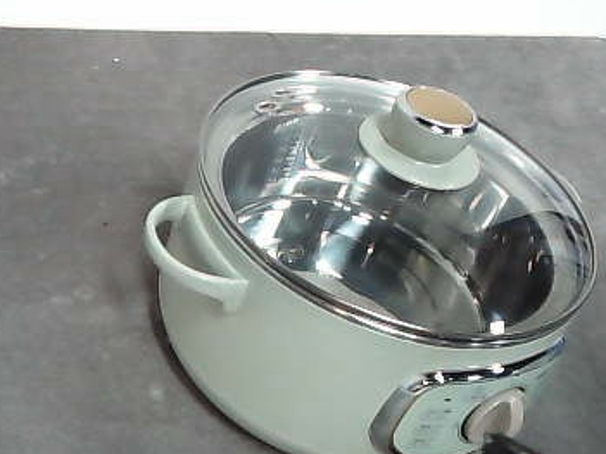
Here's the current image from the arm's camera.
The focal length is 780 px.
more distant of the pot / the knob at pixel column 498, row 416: The pot.
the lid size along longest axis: 24.2 centimeters.
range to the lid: 53.9 centimeters.
